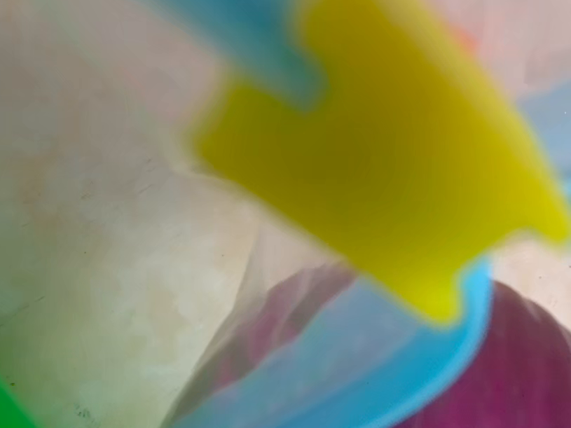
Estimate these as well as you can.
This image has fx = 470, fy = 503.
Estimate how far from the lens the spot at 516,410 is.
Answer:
Approximately 5.7 centimetres.
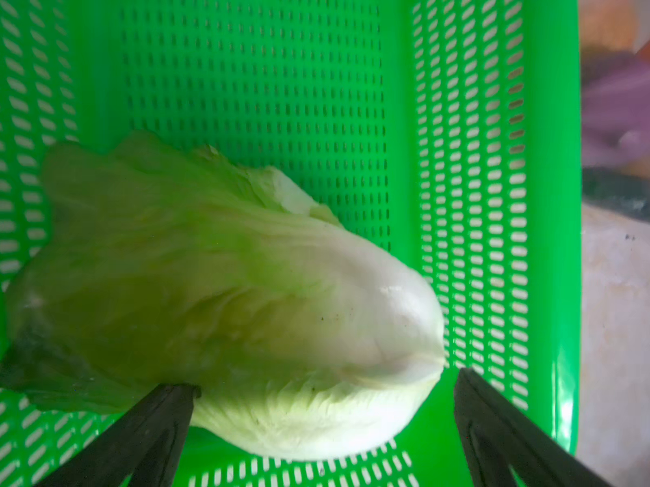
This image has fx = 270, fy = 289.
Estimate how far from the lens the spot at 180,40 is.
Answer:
Approximately 15.7 centimetres.
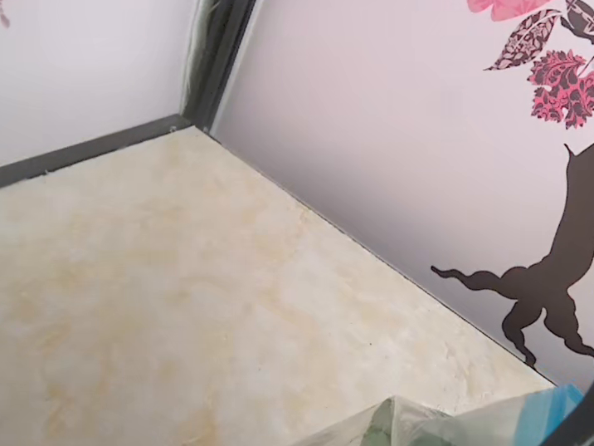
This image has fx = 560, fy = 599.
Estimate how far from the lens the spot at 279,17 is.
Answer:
Approximately 72.1 centimetres.
